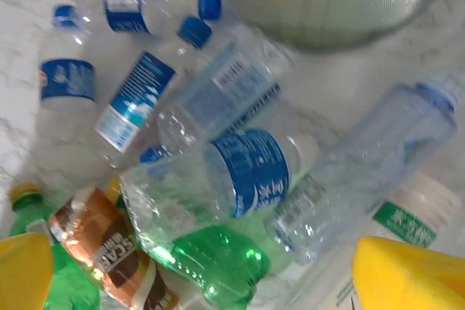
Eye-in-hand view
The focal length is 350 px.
Question: Numbering them 1 and 2 from the right in this photo, which gets number 1, the white-labelled bottle located at (x=124, y=126) or the cap located at (x=195, y=31)?
[A] the cap
[B] the white-labelled bottle
Answer: [A] the cap

Question: Between saying the green bottle located at (x=72, y=300) is on the photo's right and saying it is on the photo's left, which is accurate, the first or the second?
[A] the first
[B] the second
Answer: [B] the second

Question: In image terms, which way, right or left, should the gripper shift to go from the cap located at (x=195, y=31) over to the white-labelled bottle located at (x=124, y=126)?
[A] right
[B] left
Answer: [B] left

Question: If pixels are streamed from the bottom row upward, does the green bottle located at (x=72, y=300) arrive before the white-labelled bottle located at (x=124, y=126)?
[A] no
[B] yes
Answer: [B] yes

Question: Does a rightward nudge carry the green bottle located at (x=72, y=300) toward the centre or away from the centre of the image?
[A] away from the centre
[B] toward the centre
Answer: [B] toward the centre

Question: Cutting away the image from the top down, is the white-labelled bottle located at (x=124, y=126) gone before the green bottle located at (x=72, y=300)?
[A] yes
[B] no
Answer: [A] yes

